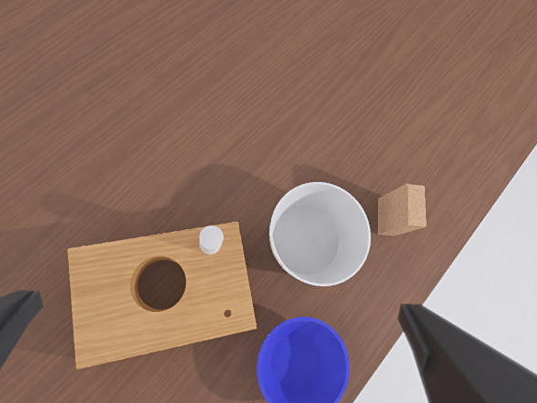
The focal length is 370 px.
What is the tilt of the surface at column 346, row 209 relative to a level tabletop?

79°.

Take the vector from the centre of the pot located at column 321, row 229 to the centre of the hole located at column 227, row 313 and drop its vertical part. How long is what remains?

0.12 m.

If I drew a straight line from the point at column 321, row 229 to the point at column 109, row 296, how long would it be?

0.23 m.

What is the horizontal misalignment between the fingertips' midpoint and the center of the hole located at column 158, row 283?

0.05 m.

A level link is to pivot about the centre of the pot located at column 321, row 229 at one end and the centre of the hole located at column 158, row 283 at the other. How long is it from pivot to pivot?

0.16 m.

